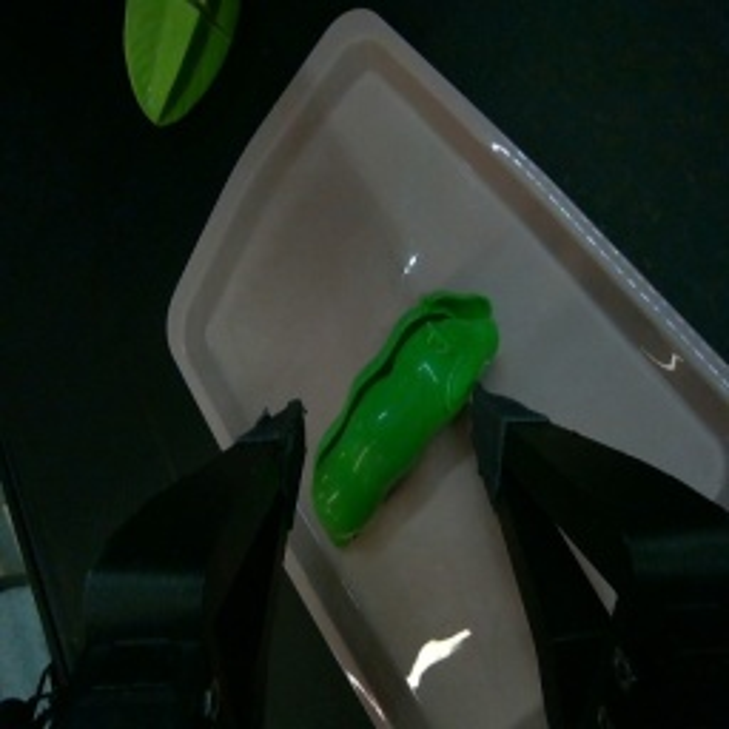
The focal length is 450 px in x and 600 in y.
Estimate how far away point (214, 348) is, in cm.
21.1
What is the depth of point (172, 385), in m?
0.220
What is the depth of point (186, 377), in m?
0.208
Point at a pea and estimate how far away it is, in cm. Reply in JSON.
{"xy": [405, 417], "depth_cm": 14.6}
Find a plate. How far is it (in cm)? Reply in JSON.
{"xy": [297, 172], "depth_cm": 20.3}
